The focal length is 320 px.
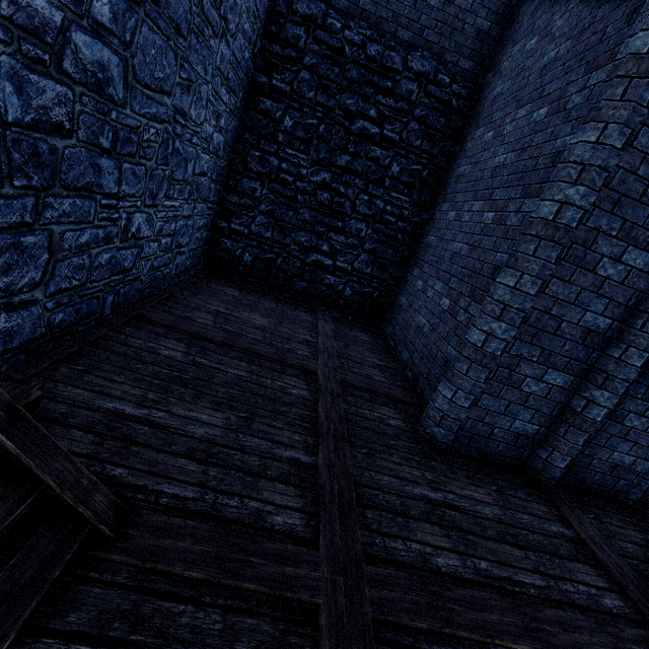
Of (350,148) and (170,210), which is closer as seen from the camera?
(170,210)

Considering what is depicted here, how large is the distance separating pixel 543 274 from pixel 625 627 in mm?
3084

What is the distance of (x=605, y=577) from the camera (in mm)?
3090

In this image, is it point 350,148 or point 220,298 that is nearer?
point 220,298

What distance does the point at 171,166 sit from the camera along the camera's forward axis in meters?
4.61

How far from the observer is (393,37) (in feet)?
23.1

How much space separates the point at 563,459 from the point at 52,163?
6.15 metres

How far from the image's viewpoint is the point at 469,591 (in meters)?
2.41

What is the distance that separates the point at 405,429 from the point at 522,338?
1.81 metres

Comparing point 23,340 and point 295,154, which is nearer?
point 23,340

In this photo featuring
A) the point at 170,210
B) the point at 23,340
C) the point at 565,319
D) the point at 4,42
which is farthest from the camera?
the point at 170,210

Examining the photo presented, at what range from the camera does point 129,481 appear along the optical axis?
7.50 ft

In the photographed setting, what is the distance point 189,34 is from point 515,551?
6629 millimetres

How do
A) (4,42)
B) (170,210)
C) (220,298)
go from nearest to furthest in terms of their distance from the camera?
1. (4,42)
2. (170,210)
3. (220,298)

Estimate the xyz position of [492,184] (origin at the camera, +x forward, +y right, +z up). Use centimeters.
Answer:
(536, 277, 232)

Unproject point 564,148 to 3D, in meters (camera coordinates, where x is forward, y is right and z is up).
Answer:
(3.94, 2.91, 2.14)

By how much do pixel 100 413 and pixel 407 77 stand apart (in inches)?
327

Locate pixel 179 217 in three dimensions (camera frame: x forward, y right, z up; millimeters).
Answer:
(5473, -2437, 1804)

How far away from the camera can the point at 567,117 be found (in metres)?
4.07

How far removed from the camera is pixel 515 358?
3764 millimetres

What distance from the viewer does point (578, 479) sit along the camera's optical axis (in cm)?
439

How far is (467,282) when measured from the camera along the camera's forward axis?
5094mm

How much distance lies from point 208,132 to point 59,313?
153 inches
